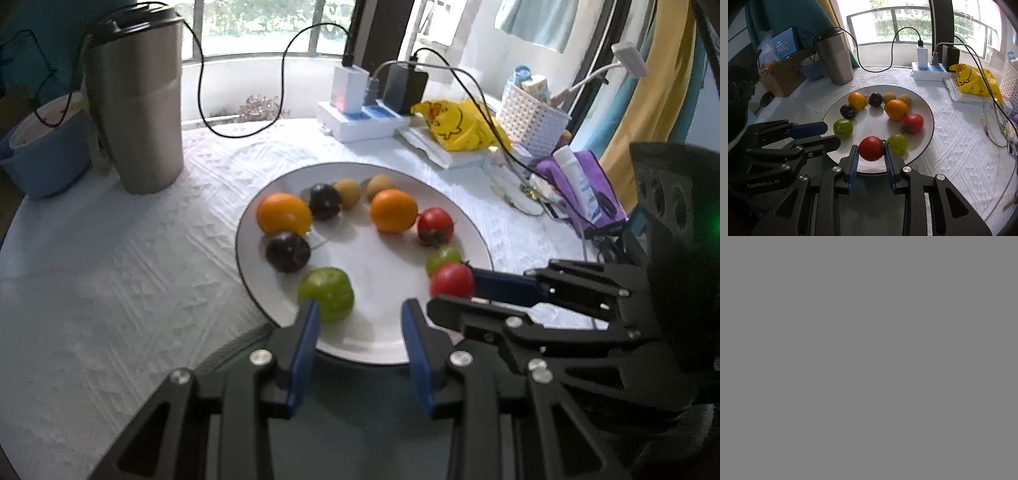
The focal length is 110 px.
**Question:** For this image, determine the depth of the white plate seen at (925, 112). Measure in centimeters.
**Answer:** 16.2 centimeters

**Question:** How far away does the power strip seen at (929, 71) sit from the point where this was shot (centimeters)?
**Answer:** 24.6 centimeters

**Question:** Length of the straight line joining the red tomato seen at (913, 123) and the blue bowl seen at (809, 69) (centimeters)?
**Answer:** 37.9 centimeters

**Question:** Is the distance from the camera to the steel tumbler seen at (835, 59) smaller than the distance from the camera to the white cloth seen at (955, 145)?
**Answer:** no

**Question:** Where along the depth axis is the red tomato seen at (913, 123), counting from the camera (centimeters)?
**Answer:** 14.5 centimeters

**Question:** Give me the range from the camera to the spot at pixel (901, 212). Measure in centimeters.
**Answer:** 9.6 centimeters

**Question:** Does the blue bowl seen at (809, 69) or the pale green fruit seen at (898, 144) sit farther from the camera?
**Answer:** the blue bowl

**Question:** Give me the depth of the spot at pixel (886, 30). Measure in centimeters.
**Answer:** 137.8 centimeters

